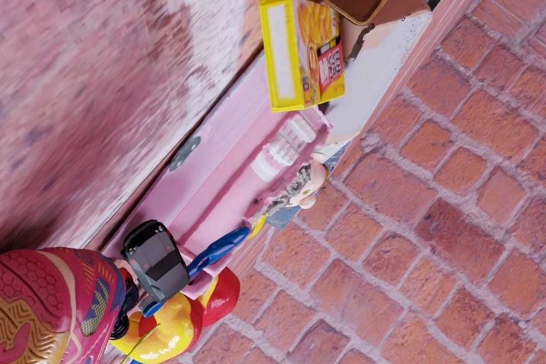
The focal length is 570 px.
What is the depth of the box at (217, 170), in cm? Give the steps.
Opposite edges: (264, 58), (103, 253)
Physical size parallel to the image plane ≈ 23.6 cm
Size in pixels = √((264 - 103)² + (253 - 58)²) = 253 px
Depth = focal length · physical size / size in pixels = 570 · 23.6 / 253 = 53.2 cm
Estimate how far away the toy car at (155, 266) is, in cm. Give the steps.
Opposite edges: (136, 227), (177, 293)
Physical size parallel to the image plane ≈ 6.5 cm
Size in pixels = √((177 - 136)² + (293 - 227)²) = 78 px
Depth = focal length · physical size / size in pixels = 570 · 6.5 / 78 = 47.5 cm
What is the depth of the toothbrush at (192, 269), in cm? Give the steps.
Opposite edges: (142, 311), (245, 226)
Physical size parallel to the image plane ≈ 12.6 cm
Size in pixels = √((245 - 142)² + (311 - 226)²) = 134 px
Depth = focal length · physical size / size in pixels = 570 · 12.6 / 134 = 53.6 cm
